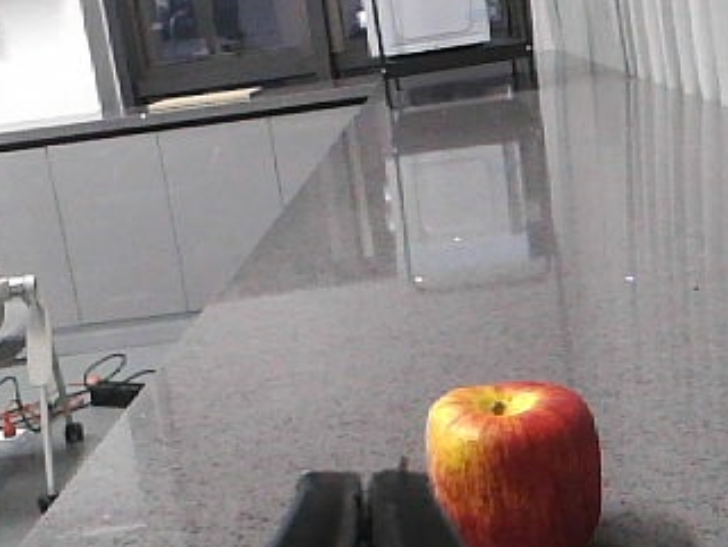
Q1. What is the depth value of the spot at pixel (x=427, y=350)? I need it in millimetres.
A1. Approximately 721 mm

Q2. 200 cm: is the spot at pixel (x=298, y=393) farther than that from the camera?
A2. No

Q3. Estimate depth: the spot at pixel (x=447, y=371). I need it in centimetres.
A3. Approximately 67.3 cm

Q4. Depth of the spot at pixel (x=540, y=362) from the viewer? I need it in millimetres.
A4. Approximately 661 mm

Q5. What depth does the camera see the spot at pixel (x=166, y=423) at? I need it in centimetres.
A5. Approximately 65.2 cm

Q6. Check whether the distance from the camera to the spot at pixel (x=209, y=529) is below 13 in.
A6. No

